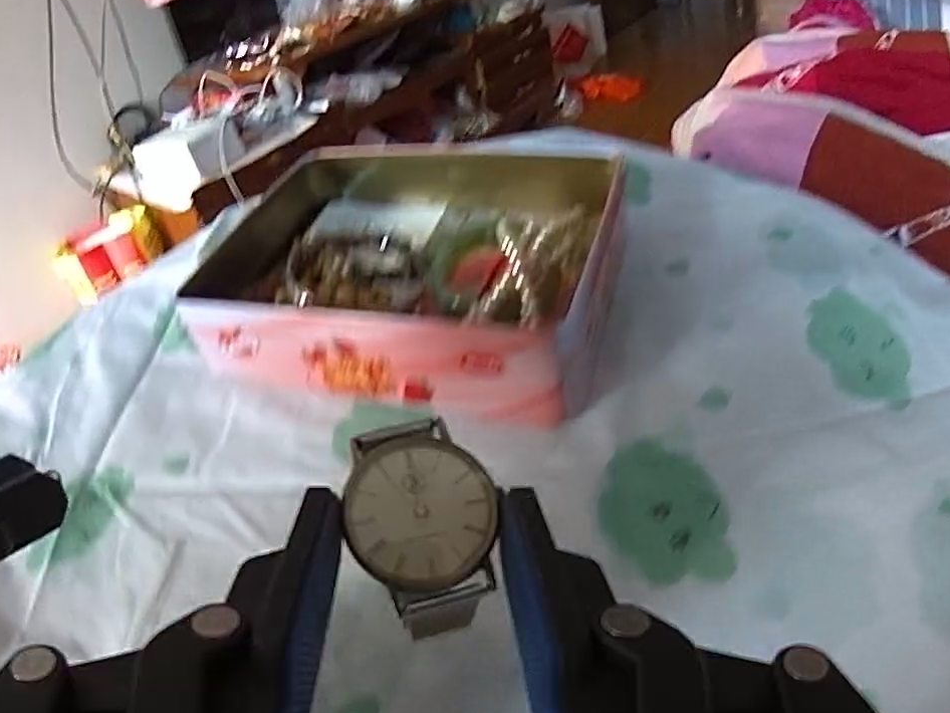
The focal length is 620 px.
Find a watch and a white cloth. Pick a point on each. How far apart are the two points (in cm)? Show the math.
Watch: at (416, 504), depth ≈ 12.0 cm
White cloth: at (879, 481), depth ≈ 16.8 cm
Gap across the image ≈ 16.6 cm
Depth gap = 16.8 - 12.0 = 4.8 cm
Distance = √(gap across the image² + depth gap²) = √(16.6² + 4.8²) = 17.3 cm
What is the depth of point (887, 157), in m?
0.385
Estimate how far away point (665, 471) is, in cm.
20.7
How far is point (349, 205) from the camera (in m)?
0.401
